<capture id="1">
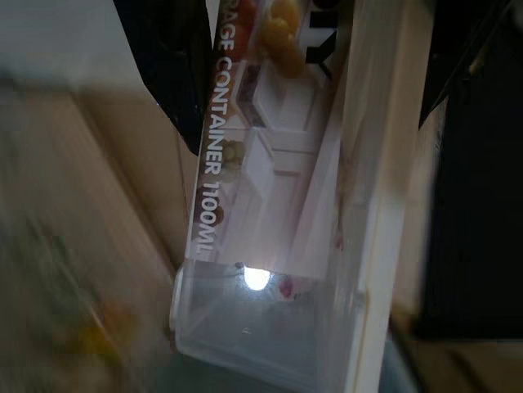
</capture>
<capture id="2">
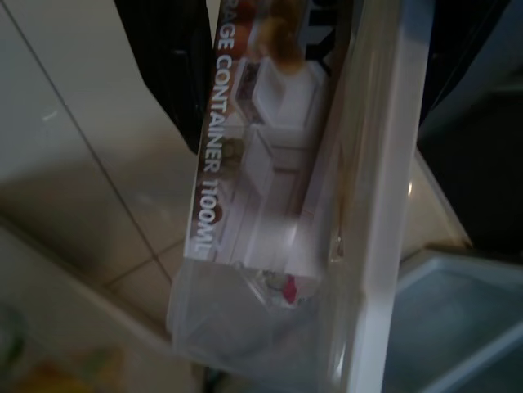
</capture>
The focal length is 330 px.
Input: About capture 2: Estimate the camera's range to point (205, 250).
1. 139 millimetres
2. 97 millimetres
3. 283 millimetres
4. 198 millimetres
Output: 2
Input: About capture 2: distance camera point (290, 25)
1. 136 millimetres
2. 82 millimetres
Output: 2
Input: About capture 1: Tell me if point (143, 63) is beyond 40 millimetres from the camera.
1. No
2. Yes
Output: 2
